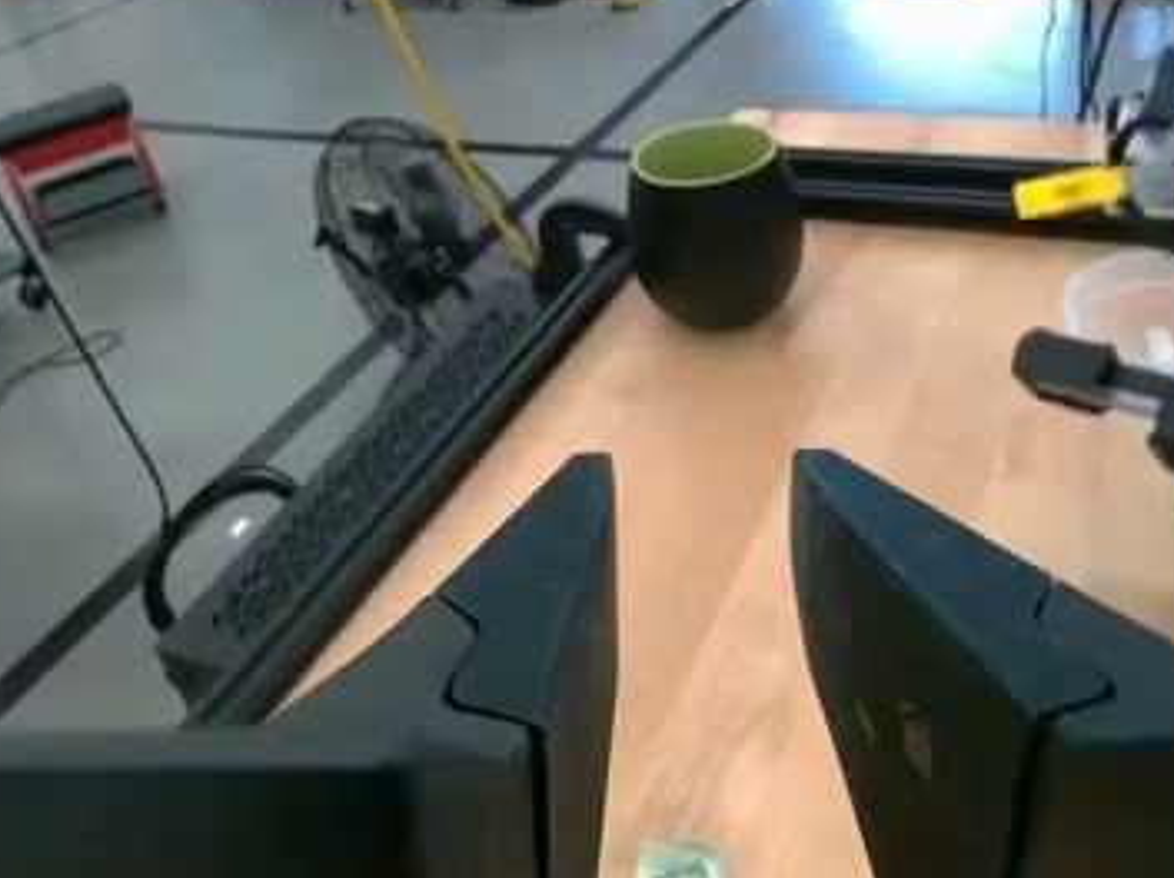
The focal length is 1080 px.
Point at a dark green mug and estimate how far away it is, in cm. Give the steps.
Location: (713, 204)
Edges: (715, 121), (715, 330)
Size in pixels = 330 − 121 = 209 px
True size ≈ 12.2 cm
Depth = focal length × true size ÷ size in pixels = 1080 × 12.2 ÷ 209 = 63.0 cm
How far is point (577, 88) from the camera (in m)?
3.42
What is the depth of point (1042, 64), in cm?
302.3
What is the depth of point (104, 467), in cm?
210.2
